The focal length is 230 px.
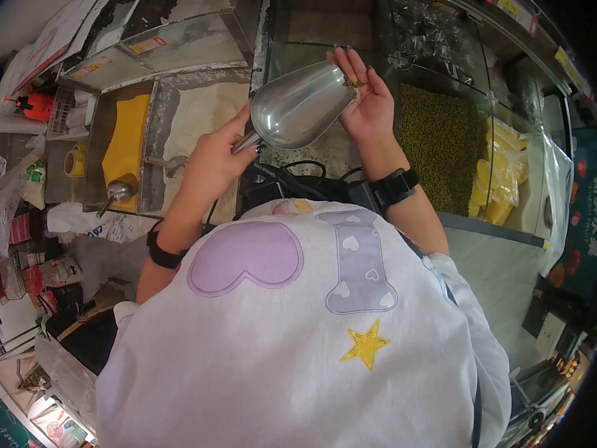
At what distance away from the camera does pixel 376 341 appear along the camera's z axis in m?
0.133

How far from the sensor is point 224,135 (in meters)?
0.238

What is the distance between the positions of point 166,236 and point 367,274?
224 mm

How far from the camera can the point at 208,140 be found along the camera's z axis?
0.233 m

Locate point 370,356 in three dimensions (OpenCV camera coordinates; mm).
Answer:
(50, 87, 129)

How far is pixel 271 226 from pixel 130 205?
26.10 inches

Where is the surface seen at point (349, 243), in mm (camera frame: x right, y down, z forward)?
(36, 14, 161)

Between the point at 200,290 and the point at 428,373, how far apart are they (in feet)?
0.542

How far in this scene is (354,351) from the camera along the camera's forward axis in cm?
12.8

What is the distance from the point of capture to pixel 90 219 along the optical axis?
98.4 centimetres

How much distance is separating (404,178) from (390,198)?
0.106 feet

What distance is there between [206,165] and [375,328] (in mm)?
226

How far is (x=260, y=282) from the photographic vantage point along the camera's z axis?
0.145 m

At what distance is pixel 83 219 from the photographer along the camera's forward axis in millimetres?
966

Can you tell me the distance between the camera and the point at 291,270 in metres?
0.151

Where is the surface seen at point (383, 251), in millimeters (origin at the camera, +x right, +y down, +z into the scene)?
(62, 20, 158)

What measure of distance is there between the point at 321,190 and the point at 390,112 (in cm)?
14.9

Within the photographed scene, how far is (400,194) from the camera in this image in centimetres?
27.2
